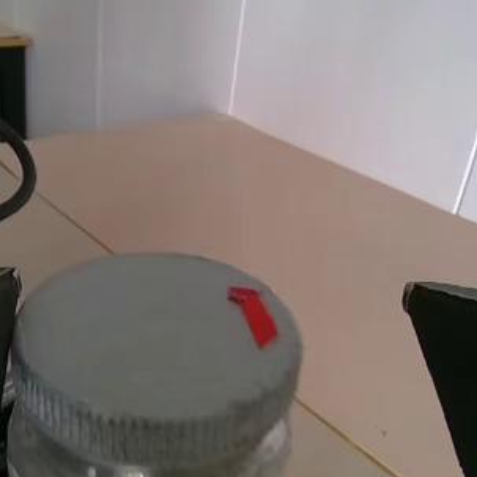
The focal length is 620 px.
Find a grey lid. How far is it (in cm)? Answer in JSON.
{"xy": [139, 366], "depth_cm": 8.4}
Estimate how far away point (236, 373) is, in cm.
9.0
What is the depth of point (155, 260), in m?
0.107
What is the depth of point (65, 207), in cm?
60.9
